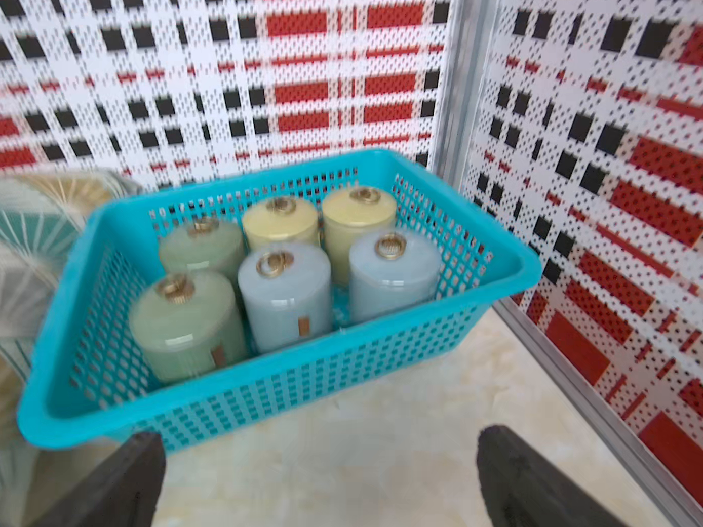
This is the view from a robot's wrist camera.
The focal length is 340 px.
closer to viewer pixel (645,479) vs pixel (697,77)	pixel (697,77)
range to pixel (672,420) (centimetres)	30.4
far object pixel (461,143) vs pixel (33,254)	pixel (461,143)
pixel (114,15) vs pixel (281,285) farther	pixel (114,15)
